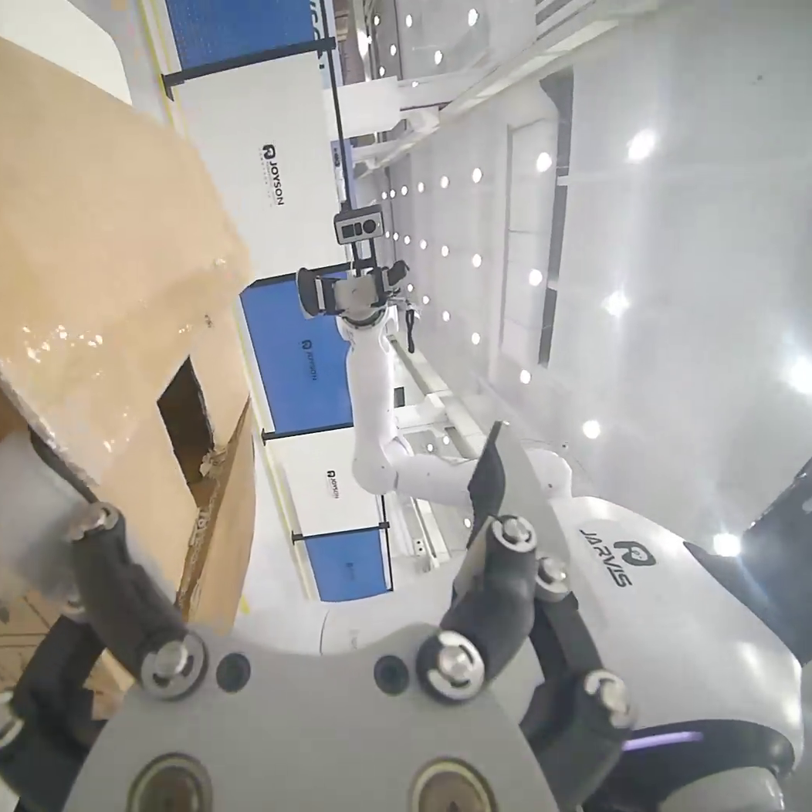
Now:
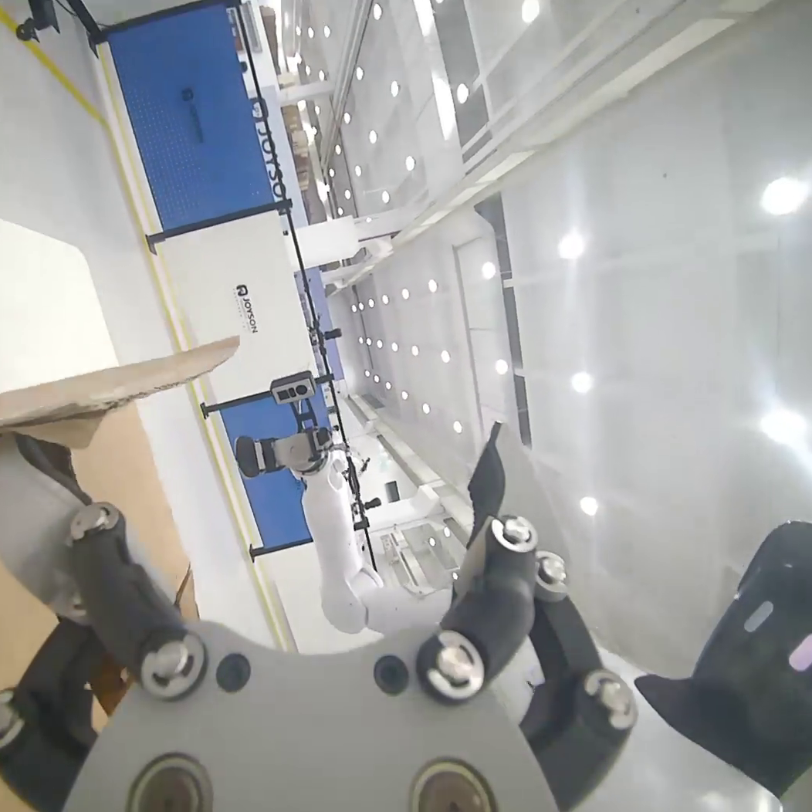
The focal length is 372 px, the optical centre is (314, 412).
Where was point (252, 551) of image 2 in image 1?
[264, 435]
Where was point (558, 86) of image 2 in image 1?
out of view
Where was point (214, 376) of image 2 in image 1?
[234, 258]
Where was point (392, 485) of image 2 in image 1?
[399, 390]
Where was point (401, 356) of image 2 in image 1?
[429, 255]
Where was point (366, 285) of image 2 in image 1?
[401, 167]
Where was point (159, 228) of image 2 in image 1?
[177, 66]
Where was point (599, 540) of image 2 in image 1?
[593, 461]
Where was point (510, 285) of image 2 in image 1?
[564, 183]
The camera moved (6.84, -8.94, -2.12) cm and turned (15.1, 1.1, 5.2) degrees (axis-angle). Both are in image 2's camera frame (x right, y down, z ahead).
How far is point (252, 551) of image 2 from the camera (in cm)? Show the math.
Same point in image 1: (264, 435)
Lens distortion: small
Corrected for the turn = (264, 435) rotated by (-15.1, -1.1, -5.2) degrees = (261, 543)
Disparity in x = 261 − 252 = 9 px, too small to triangulate
Depth ≈ 346.8 cm
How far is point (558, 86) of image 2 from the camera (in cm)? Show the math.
Same point in image 1: out of view, so can't triangulate
Depth ≈ 342.9 cm
